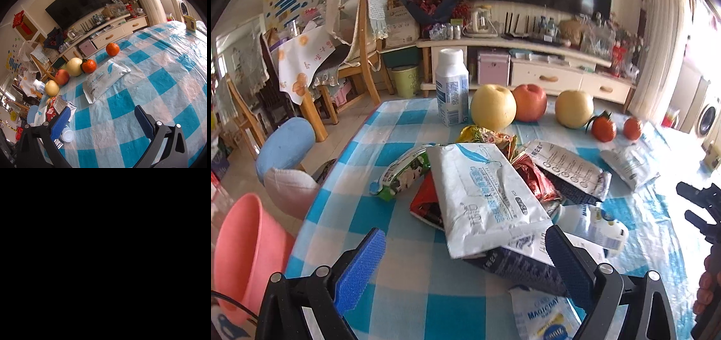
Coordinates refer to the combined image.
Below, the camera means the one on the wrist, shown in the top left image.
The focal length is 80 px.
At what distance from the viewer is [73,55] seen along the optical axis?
126.3 cm

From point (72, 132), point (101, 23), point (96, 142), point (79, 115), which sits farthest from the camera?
point (101, 23)

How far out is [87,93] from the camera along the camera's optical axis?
0.228 m

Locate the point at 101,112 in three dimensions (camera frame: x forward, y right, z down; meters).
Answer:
(0.180, -0.001, 0.066)

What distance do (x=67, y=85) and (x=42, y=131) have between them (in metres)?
0.324

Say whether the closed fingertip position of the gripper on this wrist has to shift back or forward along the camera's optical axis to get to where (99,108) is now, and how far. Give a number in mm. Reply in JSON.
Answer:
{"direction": "forward", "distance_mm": 59}

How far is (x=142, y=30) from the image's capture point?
301mm

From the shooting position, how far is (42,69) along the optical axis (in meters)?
1.077

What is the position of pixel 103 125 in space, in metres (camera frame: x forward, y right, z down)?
(0.158, 0.002, 0.090)

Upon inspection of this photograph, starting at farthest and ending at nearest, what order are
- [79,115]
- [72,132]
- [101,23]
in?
[101,23] > [79,115] > [72,132]

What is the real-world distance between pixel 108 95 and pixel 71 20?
1.542 m

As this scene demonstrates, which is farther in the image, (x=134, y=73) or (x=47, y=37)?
(x=47, y=37)

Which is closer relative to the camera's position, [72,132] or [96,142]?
[96,142]

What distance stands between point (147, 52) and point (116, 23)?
4.000 feet

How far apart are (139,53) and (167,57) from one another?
0.094 meters

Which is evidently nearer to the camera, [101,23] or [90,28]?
[101,23]

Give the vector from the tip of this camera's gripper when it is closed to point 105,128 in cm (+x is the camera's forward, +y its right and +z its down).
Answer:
(2.2, 0.5, 5.8)

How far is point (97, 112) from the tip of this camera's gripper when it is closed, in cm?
6.5

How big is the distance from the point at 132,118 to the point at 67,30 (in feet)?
5.404

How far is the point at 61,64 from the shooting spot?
140.9 centimetres

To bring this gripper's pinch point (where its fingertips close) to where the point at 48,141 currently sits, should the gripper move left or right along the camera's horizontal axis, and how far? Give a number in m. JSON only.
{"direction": "left", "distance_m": 0.044}

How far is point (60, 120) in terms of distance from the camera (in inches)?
3.01

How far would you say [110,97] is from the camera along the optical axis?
7.52 inches

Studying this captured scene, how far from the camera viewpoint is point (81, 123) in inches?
7.39

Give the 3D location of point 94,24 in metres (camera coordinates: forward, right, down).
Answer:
(1.154, -0.148, -1.096)

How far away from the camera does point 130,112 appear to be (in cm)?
14.4

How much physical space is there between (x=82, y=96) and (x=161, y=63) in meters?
0.258
